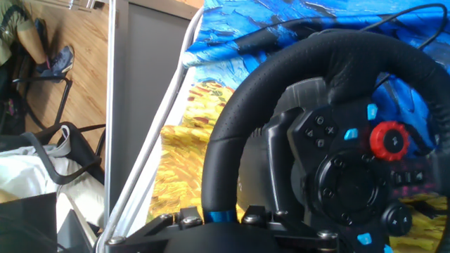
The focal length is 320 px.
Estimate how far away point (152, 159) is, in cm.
64.1
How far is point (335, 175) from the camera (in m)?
0.28
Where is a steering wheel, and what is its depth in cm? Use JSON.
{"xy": [355, 164], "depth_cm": 28.1}
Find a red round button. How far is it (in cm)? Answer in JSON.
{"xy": [389, 143], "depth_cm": 28.2}
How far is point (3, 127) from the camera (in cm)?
249.8
